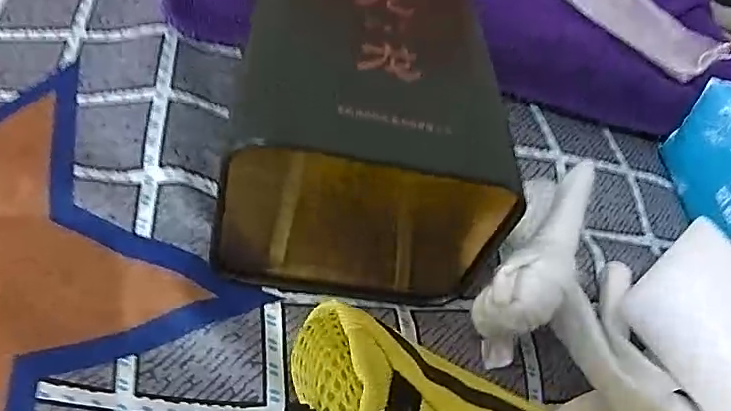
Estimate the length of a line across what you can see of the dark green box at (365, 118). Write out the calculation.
Real size: about 7.4 cm
Opposite edges: (235, 97), (511, 143)
Size in the image = sqrt((511 - 235)^2 + (143 - 97)^2) = 280 px
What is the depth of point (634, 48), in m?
0.328
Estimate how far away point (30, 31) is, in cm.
22.0
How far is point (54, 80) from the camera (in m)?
0.209
